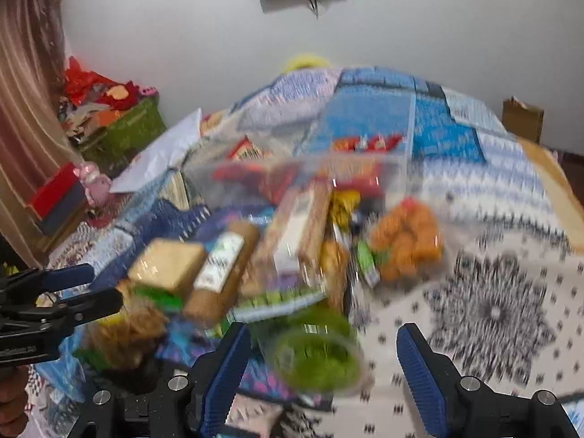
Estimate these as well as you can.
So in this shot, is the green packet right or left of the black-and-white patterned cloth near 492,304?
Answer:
left
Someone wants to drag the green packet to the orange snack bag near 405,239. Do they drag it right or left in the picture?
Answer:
right
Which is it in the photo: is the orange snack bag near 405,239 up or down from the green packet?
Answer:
up
